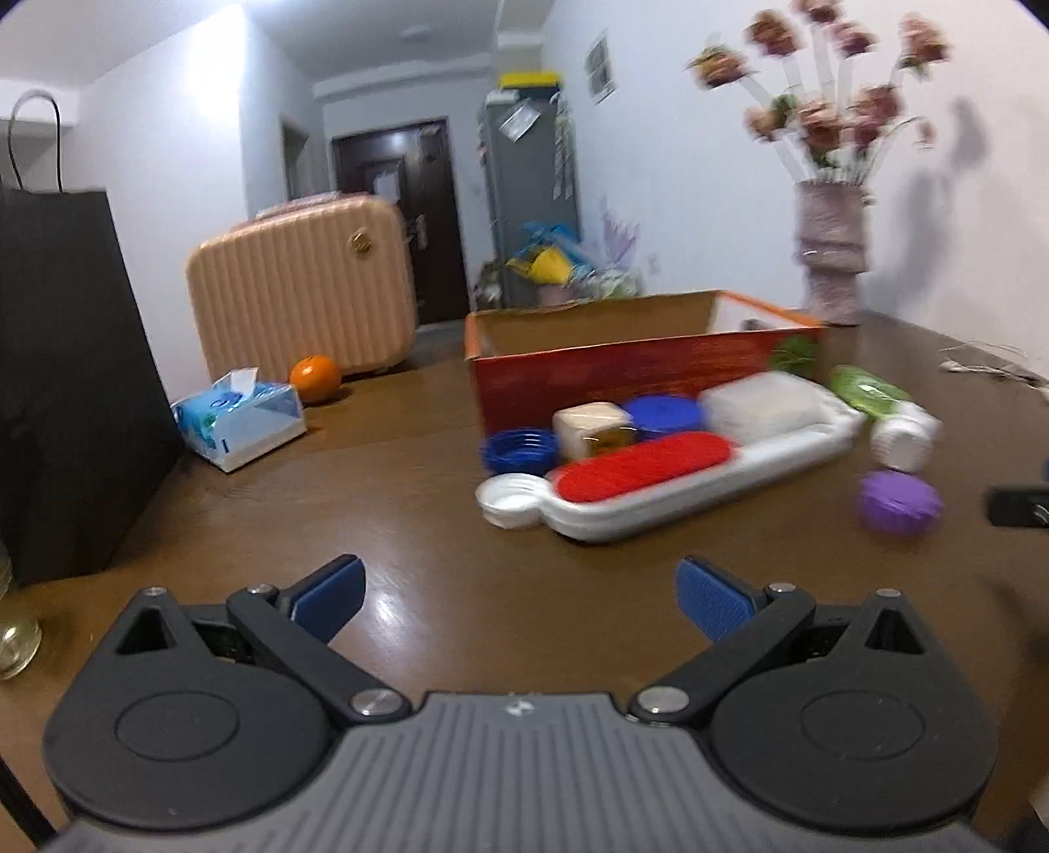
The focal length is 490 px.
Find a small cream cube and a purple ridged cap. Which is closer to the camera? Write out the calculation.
Small cream cube: pixel (584, 430), depth ≈ 33.2 cm
Purple ridged cap: pixel (901, 504), depth ≈ 22.4 cm
Comparison: 22.4 < 33.2
Closer: purple ridged cap
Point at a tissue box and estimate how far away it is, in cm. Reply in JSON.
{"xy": [238, 418], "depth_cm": 40.7}
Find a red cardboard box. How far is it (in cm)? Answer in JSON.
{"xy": [537, 362], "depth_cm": 38.2}
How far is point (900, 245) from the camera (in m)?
0.672
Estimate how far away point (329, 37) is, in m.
2.597
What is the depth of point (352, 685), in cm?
6.0
